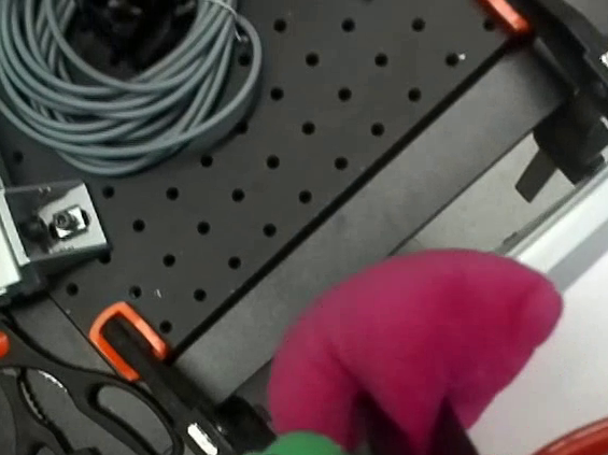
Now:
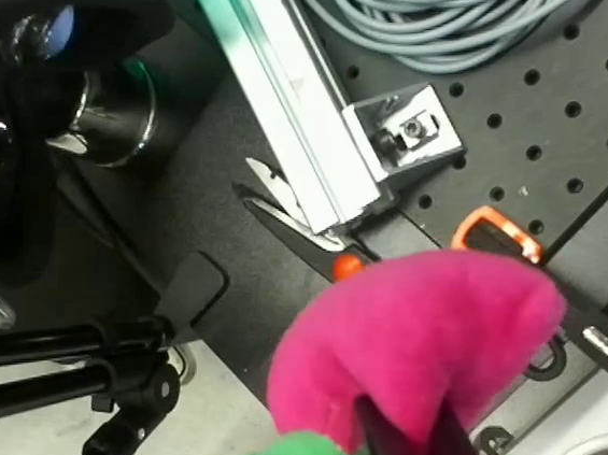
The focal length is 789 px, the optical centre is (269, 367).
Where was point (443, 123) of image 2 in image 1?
[93, 220]
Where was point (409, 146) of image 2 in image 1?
[60, 236]
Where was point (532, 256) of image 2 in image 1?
[159, 351]
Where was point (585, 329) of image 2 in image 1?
[190, 426]
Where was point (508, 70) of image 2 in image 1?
[153, 183]
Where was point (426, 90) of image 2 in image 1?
[80, 187]
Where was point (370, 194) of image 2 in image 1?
[13, 276]
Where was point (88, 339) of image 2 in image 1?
out of view
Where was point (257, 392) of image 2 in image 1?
out of view
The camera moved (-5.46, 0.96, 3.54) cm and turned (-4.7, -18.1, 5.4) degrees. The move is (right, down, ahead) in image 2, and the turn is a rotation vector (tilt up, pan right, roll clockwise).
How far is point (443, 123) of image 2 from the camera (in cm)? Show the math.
Match in image 1: (93, 220)
Lens distortion: small
With the camera's turn undone = (93, 220) rotated by (4.7, 18.1, -5.4) degrees = (328, 161)
Shift in x = 328 − 443 = -115 px
Pixels from centre = 328 − 269 = 59 px
Depth = (focal length × move right − pixels from centre × move ahead) ÷ shift = (789 × (-5.46) − 59 × 3.54) ÷ (-115) = (-4307.94 − 208.86) ÷ (-115) = -4516.8 ÷ (-115) = 39.3 cm
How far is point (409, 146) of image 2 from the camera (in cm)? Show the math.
Match in image 1: (60, 236)
Lens distortion: small
With the camera's turn undone = (60, 236) rotated by (4.7, 18.1, -5.4) degrees = (298, 182)
Shift in x = 298 − 409 = -111 px
Pixels from centre = 298 − 269 = 29 px
Depth = (focal length × move right − pixels from centre × move ahead) ÷ shift = (789 × (-5.46) − 29 × 3.54) ÷ (-111) = (-4307.94 − 102.66) ÷ (-111) = -4410.6 ÷ (-111) = 39.7 cm
